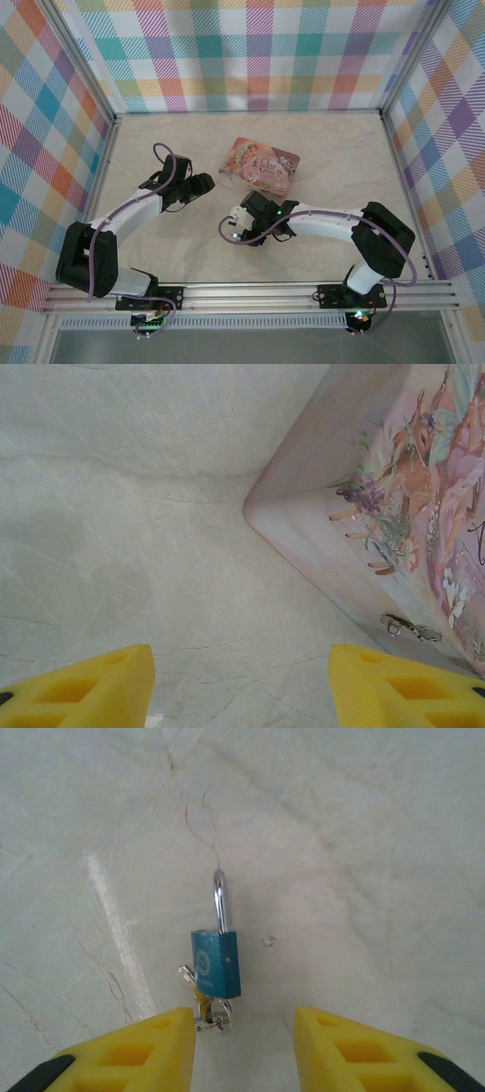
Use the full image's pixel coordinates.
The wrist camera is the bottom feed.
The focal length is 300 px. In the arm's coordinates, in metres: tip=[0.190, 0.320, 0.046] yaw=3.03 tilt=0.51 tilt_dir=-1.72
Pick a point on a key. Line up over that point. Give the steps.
Key: at (200, 999)
Where the gripper would land: (241, 996)
Error right in the picture ≈ -0.017 m
Error up in the picture ≈ -0.001 m
Picture right, in the arm's axes = (cos(yaw), sin(yaw)) = (cos(3.03), sin(3.03)) = (-0.994, 0.111)
Picture up, in the arm's axes = (-sin(yaw), cos(yaw)) = (-0.111, -0.994)
Move = error right × picture right + error up × picture up = -0.017 × (-0.994, 0.111) + (-0.001) × (-0.111, -0.994) = (0.017, -0.001) m
Goal = tip + move = (0.190, 0.320) + (0.017, -0.001) = (0.207, 0.319) m
Distance to move = √(0.017² + (-0.001)²) = 0.017 m
Already lined up (within 0.02 m)? 0.017 < 0.02, so yes
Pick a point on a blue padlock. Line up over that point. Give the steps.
Blue padlock: at (216, 963)
Where the gripper would land: (241, 996)
Error right in the picture ≈ -0.010 m
Error up in the picture ≈ 0.016 m
Picture right, in the arm's axes = (cos(yaw), sin(yaw)) = (cos(3.03), sin(3.03)) = (-0.994, 0.111)
Picture up, in the arm's axes = (-sin(yaw), cos(yaw)) = (-0.111, -0.994)
Move = error right × picture right + error up × picture up = -0.010 × (-0.994, 0.111) + 0.016 × (-0.111, -0.994) = (0.008, -0.017) m
Goal = tip + move = (0.190, 0.320) + (0.008, -0.017) = (0.198, 0.303) m
Distance to move = √(0.008² + (-0.017)²) = 0.019 m
Already lined up (within 0.02 m)? 0.019 < 0.02, so yes
